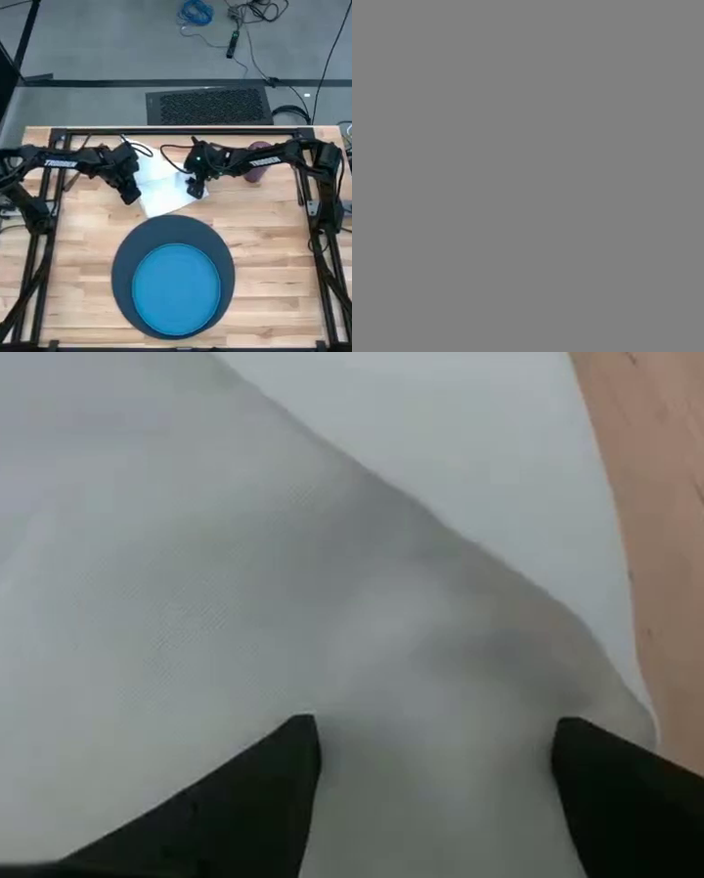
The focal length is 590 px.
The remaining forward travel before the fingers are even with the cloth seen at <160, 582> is 0.3in.
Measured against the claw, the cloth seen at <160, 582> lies left.
